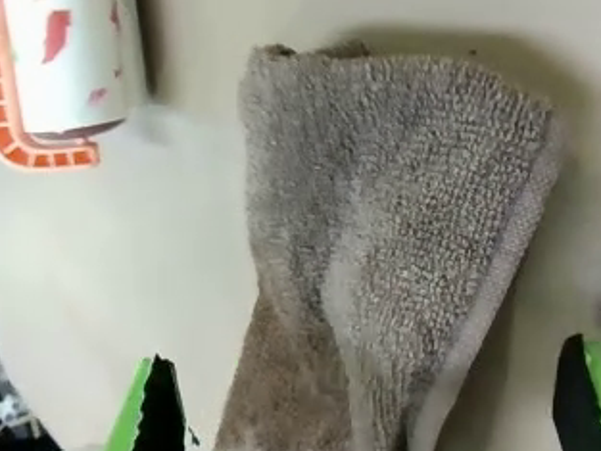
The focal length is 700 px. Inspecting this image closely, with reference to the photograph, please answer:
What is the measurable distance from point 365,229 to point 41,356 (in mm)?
488

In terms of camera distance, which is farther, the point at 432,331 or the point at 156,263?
the point at 156,263

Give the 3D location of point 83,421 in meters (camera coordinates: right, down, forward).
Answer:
(-0.166, 0.156, 0.516)

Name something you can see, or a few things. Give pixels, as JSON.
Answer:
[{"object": "cloth", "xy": [383, 317]}]

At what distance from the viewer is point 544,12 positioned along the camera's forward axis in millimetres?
145

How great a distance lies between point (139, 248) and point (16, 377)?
426 mm

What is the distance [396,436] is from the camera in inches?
6.44

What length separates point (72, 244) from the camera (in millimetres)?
419

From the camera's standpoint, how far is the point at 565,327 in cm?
16.5

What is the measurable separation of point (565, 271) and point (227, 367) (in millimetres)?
177

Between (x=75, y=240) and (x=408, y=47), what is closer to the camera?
(x=408, y=47)

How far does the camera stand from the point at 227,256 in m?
0.277

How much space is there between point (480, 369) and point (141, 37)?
0.194 m

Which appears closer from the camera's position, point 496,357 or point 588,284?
point 588,284

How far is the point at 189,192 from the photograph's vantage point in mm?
288

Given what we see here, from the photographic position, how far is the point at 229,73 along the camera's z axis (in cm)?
24.3

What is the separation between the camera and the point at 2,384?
2116 mm

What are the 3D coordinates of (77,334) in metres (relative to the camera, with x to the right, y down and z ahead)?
(-0.151, 0.077, 0.459)
